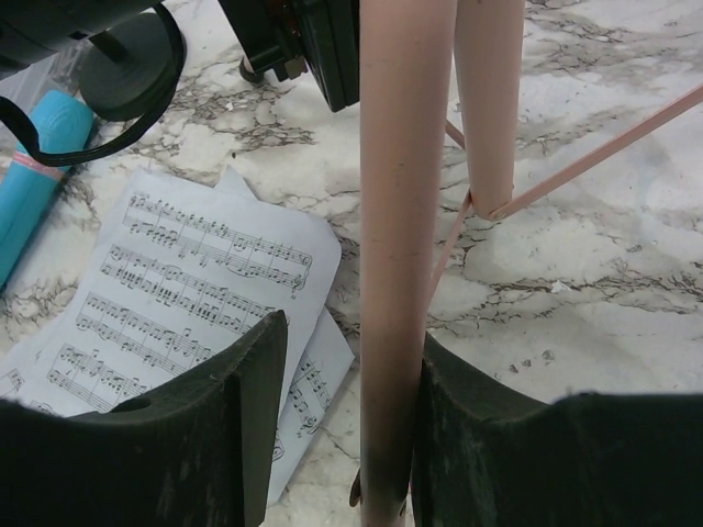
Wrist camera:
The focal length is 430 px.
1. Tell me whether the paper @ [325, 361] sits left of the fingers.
Yes
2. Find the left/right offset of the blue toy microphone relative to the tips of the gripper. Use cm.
23.9 centimeters to the left
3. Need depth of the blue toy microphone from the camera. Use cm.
35.8 centimeters
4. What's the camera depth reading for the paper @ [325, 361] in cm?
25.2 centimeters
